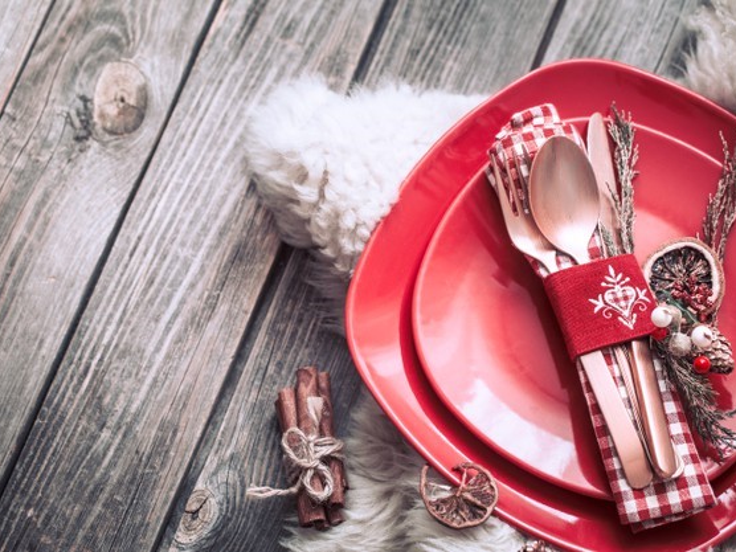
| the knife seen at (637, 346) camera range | 64 centimeters |
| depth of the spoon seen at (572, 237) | 65 centimeters |
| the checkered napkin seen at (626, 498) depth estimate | 63 centimeters |
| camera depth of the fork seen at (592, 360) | 64 centimeters |
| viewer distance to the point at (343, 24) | 76 centimeters |
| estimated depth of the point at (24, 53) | 74 centimeters |
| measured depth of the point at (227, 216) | 75 centimeters |
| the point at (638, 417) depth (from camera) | 63 centimeters |
